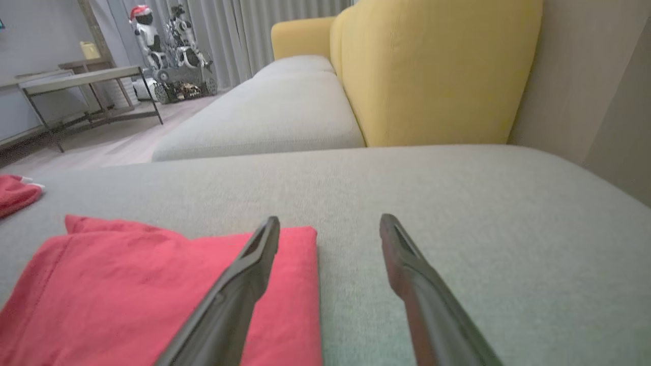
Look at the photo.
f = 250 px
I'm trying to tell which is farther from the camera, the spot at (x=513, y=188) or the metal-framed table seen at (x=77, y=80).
The metal-framed table seen at (x=77, y=80) is the farther one.
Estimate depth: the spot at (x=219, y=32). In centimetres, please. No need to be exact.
It's roughly 316 cm from the lens.
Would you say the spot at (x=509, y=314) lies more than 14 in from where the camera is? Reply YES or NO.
NO
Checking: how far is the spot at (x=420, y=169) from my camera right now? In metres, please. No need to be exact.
Somewhere near 0.34 m.
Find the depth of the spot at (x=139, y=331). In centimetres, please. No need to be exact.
Looks like 14 cm.
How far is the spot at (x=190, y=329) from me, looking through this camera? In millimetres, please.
Roughly 60 mm.
